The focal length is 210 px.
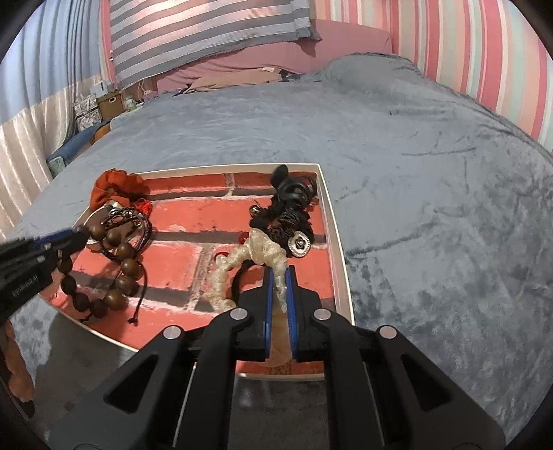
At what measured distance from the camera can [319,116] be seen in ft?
1.77

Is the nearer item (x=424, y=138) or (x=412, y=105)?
(x=424, y=138)

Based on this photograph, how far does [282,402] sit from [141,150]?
58.2cm

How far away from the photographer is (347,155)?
35.3 cm

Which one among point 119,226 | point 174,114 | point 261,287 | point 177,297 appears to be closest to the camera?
point 261,287

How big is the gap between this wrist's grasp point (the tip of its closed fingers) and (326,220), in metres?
0.10

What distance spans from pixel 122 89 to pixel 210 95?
4.097ft

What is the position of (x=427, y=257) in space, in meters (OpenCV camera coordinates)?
(0.156, 0.039, 0.179)

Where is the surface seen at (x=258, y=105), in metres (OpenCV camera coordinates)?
(-0.062, -0.392, 0.655)

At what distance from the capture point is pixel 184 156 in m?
0.38

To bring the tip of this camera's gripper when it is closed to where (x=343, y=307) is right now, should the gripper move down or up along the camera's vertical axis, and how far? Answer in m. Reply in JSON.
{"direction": "down", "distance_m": 0.024}

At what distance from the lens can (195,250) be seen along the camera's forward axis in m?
0.21

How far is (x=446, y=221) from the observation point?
0.21 metres

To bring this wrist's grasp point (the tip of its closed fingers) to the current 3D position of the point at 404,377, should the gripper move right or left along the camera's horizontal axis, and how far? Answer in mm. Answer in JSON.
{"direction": "right", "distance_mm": 38}

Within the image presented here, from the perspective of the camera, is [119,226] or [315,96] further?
[315,96]

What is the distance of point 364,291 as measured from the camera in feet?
0.54

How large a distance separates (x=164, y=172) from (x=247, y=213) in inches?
5.92

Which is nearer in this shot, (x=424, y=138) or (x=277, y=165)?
(x=277, y=165)

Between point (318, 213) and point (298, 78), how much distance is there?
55.66 inches

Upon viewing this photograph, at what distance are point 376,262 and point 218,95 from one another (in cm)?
105.0

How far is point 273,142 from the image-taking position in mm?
399

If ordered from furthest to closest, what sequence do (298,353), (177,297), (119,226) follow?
(119,226), (177,297), (298,353)

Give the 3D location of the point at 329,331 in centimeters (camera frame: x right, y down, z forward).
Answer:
(2.0, 4.1, 6.9)

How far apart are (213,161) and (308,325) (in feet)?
1.09

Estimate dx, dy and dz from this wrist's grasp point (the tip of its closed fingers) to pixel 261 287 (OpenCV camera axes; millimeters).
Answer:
(-8, -4, -30)

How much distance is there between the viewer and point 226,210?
0.829 feet

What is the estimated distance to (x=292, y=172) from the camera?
27.3cm
